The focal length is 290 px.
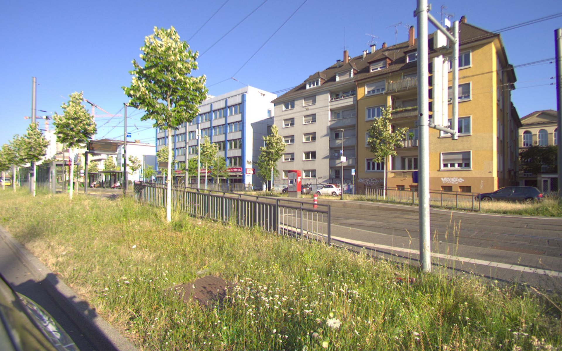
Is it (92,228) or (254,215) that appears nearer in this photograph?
(254,215)

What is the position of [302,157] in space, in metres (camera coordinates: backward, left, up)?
(-45.44, -4.05, 2.54)

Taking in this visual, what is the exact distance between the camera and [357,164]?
128 ft

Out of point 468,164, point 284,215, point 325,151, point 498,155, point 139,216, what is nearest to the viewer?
point 284,215

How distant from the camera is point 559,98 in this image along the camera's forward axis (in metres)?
13.2

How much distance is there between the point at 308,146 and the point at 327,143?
3.57 m

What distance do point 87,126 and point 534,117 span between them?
100888mm

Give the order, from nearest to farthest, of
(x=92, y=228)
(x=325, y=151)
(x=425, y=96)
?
(x=425, y=96) → (x=92, y=228) → (x=325, y=151)

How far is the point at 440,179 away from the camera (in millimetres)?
30084

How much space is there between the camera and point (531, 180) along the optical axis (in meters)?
67.0

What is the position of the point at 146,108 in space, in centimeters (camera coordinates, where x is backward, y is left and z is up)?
(-732, 326, 162)

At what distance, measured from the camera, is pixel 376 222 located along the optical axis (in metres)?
10.5

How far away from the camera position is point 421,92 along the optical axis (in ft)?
15.8

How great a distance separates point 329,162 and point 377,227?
33.4 metres

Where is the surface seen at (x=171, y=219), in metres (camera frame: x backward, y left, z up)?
(-7.83, 2.82, -1.18)

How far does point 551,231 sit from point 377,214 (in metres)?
5.71

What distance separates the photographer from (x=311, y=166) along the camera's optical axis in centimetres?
4422

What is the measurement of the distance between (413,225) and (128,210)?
369 inches

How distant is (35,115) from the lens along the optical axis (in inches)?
954

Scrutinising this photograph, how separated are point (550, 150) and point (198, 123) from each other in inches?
3453

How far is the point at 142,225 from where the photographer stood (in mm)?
8131

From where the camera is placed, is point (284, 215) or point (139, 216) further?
point (139, 216)

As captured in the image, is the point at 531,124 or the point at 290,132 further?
the point at 531,124
